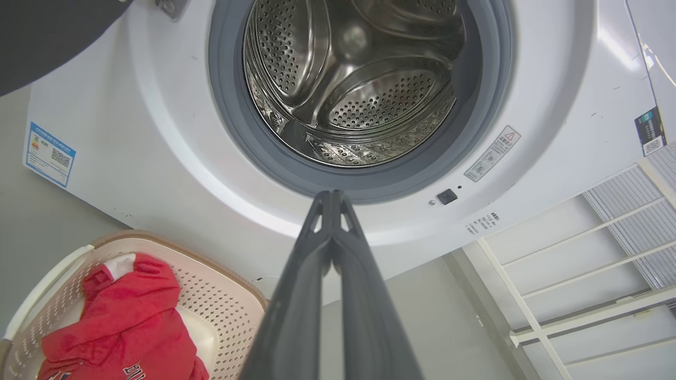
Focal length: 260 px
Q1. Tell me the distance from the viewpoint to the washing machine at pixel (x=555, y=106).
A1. Approximately 0.286 m

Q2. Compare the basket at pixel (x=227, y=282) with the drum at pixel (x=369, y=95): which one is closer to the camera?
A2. The basket

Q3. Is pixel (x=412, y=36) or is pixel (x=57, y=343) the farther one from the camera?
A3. Pixel (x=412, y=36)

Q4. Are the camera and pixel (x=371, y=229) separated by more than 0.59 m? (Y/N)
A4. N

